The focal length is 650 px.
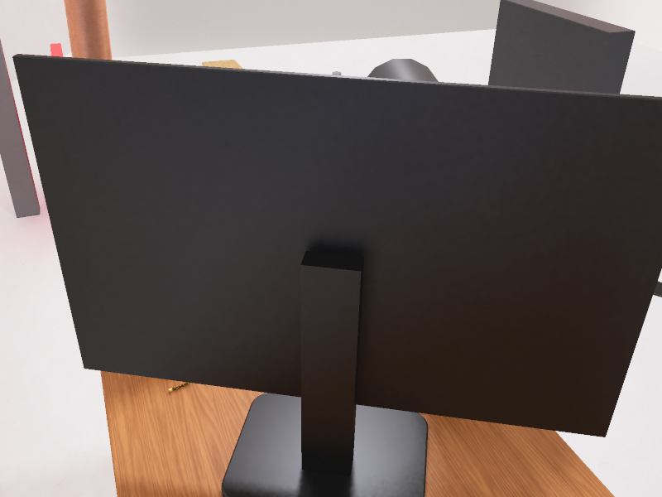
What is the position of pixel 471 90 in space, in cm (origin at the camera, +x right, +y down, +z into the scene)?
(11.0, -12.3, 51.0)

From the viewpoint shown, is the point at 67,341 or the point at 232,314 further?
the point at 67,341

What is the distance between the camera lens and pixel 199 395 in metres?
0.836

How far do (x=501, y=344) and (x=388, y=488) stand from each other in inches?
8.34

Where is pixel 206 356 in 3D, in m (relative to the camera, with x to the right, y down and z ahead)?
(-0.134, 0.116, 0.699)

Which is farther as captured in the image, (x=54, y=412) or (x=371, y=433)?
(x=54, y=412)

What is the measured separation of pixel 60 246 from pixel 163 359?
162 millimetres

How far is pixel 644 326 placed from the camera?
225.7 centimetres

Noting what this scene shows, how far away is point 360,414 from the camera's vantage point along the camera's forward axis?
799 mm

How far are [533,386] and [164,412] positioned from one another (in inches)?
17.49

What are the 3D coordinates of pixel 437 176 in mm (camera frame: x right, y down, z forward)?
(90, -61, 551)

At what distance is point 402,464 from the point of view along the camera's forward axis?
0.735 meters

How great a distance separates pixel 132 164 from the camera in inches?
23.34

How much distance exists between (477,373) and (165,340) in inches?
12.90

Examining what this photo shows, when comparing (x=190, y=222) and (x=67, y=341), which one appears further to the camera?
(x=67, y=341)

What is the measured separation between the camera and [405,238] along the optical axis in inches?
23.08

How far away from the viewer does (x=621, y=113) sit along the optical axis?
500mm

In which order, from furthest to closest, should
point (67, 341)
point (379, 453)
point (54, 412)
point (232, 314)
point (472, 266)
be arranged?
point (67, 341)
point (54, 412)
point (379, 453)
point (232, 314)
point (472, 266)

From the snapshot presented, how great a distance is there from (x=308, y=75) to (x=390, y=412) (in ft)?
1.476

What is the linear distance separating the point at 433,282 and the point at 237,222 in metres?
0.191

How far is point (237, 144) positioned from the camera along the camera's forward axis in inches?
22.27

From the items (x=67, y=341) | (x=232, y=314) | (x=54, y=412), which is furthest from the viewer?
(x=67, y=341)

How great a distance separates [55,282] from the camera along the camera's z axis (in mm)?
2419
